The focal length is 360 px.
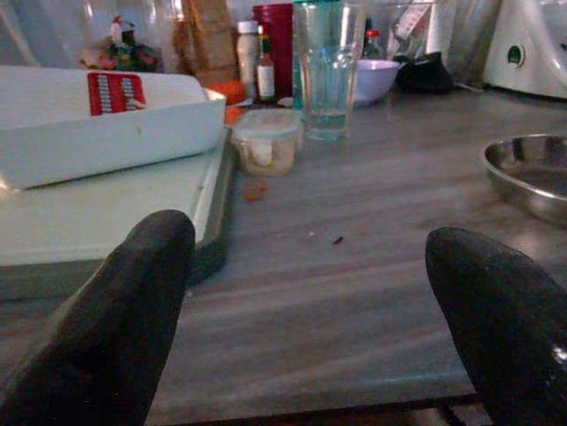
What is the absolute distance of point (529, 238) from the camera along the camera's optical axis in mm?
242

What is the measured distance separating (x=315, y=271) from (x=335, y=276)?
0.51 inches

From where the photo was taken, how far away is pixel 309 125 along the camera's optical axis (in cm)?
45.0

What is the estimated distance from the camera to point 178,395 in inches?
6.05

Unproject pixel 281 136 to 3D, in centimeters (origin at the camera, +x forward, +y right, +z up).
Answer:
(33.3, -0.3, 7.1)

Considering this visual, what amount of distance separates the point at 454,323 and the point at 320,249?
15.6cm

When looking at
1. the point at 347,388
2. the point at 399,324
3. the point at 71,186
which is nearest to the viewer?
the point at 347,388

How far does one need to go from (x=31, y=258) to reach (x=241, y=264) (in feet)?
0.40

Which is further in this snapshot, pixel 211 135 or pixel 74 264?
pixel 211 135

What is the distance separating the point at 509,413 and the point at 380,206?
23.0 cm

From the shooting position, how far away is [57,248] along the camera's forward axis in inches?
8.50

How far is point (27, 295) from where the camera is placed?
206 mm

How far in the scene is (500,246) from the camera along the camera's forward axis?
0.08 m

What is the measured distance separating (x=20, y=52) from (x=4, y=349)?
2.369ft

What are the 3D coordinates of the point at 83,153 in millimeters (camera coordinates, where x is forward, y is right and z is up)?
(297, -167, 49)

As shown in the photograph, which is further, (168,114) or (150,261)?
(168,114)

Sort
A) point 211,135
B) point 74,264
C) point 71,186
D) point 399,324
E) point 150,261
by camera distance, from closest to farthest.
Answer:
1. point 150,261
2. point 399,324
3. point 74,264
4. point 71,186
5. point 211,135

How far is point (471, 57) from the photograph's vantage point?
28.97 inches

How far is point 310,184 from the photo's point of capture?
33.5 cm

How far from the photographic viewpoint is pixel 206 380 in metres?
0.16

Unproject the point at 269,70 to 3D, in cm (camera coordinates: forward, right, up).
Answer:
(62.8, -2.5, 24.9)

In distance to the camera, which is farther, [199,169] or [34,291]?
[199,169]

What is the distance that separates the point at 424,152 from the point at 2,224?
391 millimetres
